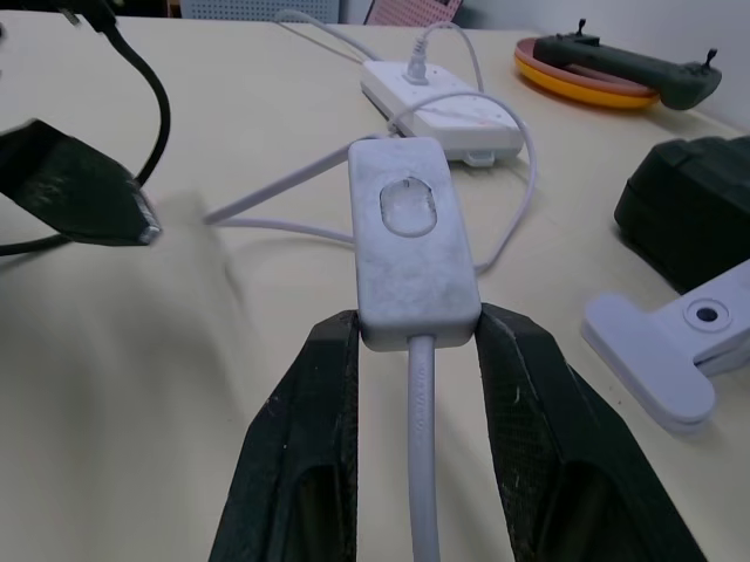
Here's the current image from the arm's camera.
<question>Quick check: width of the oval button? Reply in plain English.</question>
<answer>roughly 0.5 inches</answer>
